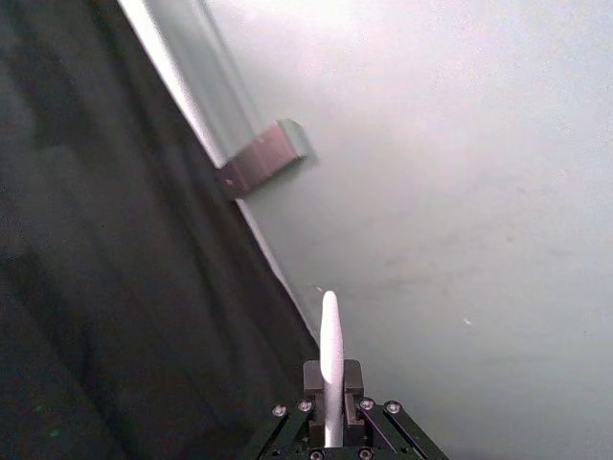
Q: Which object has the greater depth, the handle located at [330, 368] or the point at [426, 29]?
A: I'd go with the point at [426, 29].
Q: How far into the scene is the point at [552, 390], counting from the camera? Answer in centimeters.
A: Roughly 66.7 cm from the viewpoint.
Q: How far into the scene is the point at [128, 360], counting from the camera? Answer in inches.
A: 32.1 in.
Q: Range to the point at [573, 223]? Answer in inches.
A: The camera is 21.9 in from the point at [573, 223].
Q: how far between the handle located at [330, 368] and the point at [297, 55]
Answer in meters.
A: 0.693 m
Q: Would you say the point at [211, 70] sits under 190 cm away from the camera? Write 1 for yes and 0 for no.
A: 1
